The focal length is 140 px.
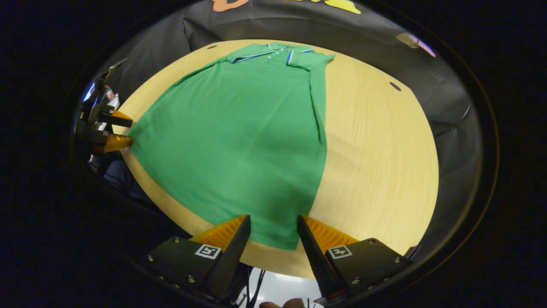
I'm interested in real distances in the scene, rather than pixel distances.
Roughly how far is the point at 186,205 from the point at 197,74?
367 millimetres

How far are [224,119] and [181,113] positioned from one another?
0.346ft

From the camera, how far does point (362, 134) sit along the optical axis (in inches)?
7.22

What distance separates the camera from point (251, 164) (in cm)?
16.5

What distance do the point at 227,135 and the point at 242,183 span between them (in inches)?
3.18

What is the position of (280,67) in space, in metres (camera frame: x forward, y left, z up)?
(0.263, -0.016, 0.244)

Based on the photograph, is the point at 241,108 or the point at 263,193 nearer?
the point at 263,193

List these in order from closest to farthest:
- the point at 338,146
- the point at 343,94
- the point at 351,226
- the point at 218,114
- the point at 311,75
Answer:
the point at 351,226 < the point at 338,146 < the point at 218,114 < the point at 343,94 < the point at 311,75

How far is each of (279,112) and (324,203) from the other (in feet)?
0.516

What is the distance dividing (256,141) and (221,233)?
131 mm

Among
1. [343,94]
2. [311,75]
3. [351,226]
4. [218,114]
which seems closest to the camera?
[351,226]

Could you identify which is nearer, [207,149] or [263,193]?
[263,193]

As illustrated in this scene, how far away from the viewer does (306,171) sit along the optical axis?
160mm

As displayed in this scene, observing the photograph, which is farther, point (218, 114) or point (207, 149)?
point (218, 114)

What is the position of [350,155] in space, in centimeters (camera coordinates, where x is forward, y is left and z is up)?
(16.8, -10.5, 0.3)

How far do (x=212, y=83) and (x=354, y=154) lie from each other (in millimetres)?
318

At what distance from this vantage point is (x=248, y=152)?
172 millimetres

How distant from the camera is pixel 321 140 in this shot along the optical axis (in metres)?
0.177

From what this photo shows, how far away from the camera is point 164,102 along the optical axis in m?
0.225

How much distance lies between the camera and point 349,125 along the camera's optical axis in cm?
18.9

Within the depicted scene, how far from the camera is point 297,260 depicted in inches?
4.60

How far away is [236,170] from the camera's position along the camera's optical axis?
0.533ft

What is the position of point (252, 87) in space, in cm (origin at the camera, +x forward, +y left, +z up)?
(22.8, 4.1, 15.1)
